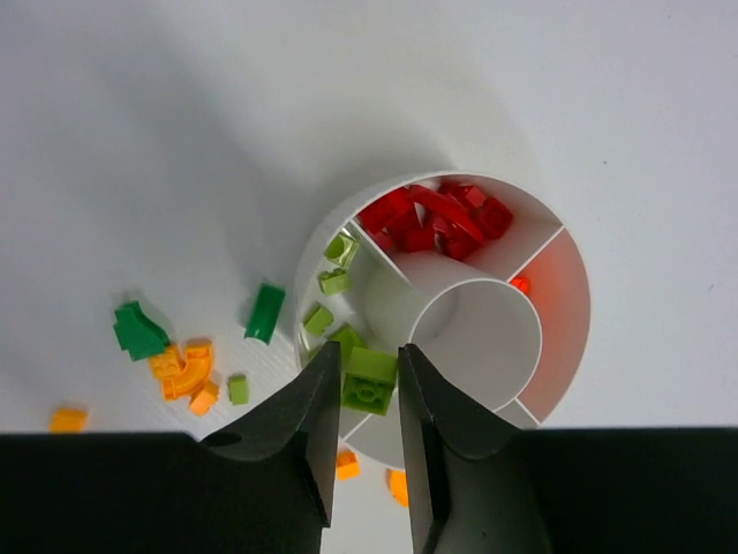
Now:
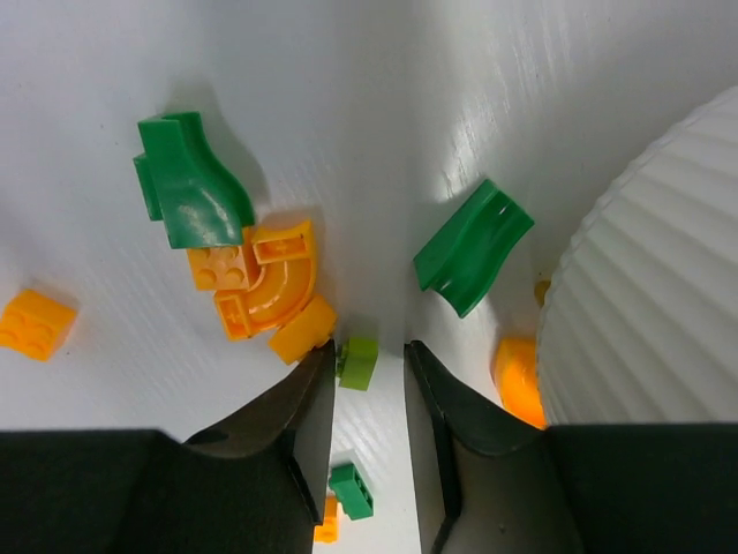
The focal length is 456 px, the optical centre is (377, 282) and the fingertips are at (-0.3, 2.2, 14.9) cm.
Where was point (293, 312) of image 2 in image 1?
[198, 388]
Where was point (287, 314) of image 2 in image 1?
[195, 389]
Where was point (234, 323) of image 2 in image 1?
[168, 393]
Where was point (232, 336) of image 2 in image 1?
[166, 399]
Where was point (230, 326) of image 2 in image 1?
[166, 394]
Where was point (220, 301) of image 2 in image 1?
[163, 381]
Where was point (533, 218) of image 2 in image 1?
[284, 291]
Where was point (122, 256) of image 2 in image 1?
[110, 375]
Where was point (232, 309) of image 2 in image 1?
[168, 385]
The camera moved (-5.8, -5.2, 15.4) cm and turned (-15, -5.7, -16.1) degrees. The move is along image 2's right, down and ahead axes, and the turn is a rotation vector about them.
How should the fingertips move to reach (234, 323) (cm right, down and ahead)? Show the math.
In image 1: (168, 393)
Lens distortion: small
Without the rotation = (168, 393) rotated by (15, 5.7, 16.1) degrees = (218, 219)
Parallax in y = 219 - 323 = -104 px
Pixels from centre = 219 - 282 = -63 px
Depth = (focal length * move down - pixels from centre * move ahead) / parallax = (456 * (-5.2) - (-63) * 15.4) / (-104) = (-2371.2 - (-970.2)) / (-104) = -1401 / (-104) = 13.5 cm
Right of the camera = (x - centre x) * depth / focal length = (234 - 377) * 13.5 / 456 = -4.2 cm
Down from the camera = (y - centre y) * depth / focal length = (323 - 282) * 13.5 / 456 = 1.2 cm
Offset = (right, down, depth) - fingertips = (-4.2, 1.2, 13.5) - (-0.3, 2.2, 14.9) = (-3.9, -1.0, -1.4) cm
Would the fingertips close on that exact spot? maybe
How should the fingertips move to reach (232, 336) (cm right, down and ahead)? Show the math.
In image 1: (166, 399)
Lens distortion: small
Without the rotation = (166, 399) rotated by (15, 5.7, 16.1) degrees = (215, 223)
Parallax in y = 223 - 336 = -113 px
Pixels from centre = 223 - 282 = -59 px
Depth = (focal length * move down - pixels from centre * move ahead) / parallax = (456 * (-5.2) - (-59) * 15.4) / (-113) = (-2371.2 - (-908.6)) / (-113) = -1462.6 / (-113) = 12.9 cm
Right of the camera = (x - centre x) * depth / focal length = (232 - 377) * 12.9 / 456 = -4.1 cm
Down from the camera = (y - centre y) * depth / focal length = (336 - 282) * 12.9 / 456 = 1.5 cm
Offset = (right, down, depth) - fingertips = (-4.1, 1.5, 12.9) - (-0.3, 2.2, 14.9) = (-3.8, -0.7, -2.0) cm
Would the fingertips close on that exact spot? no
